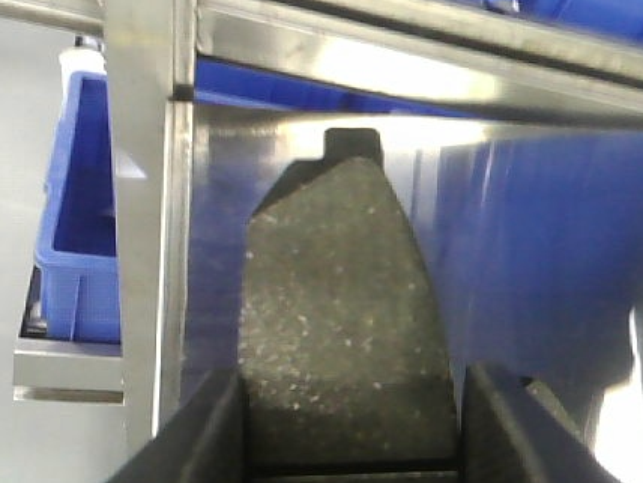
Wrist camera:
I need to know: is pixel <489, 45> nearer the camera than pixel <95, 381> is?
yes

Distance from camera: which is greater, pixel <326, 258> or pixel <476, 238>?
pixel <476, 238>

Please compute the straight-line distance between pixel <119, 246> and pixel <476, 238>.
33.0 cm

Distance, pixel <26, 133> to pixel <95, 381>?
98.2 cm

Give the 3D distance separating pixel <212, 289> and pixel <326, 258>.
33.7 cm

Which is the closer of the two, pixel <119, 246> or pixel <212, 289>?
pixel <212, 289>

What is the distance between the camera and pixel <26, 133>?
171.9 cm

